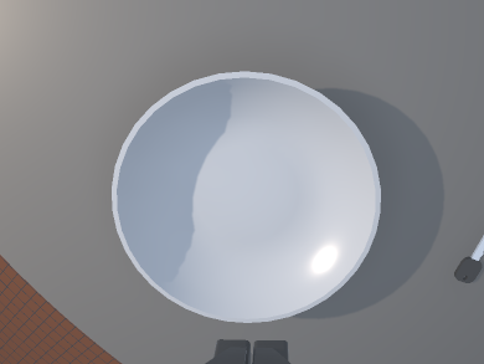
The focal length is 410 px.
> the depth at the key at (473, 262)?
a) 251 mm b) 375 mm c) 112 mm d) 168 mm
a
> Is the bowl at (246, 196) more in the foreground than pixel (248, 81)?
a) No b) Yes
a
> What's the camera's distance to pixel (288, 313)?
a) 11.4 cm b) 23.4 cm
b
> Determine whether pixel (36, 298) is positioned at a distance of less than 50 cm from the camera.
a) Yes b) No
b
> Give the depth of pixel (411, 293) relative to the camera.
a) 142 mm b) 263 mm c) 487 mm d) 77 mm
b
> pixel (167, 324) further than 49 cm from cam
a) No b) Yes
a
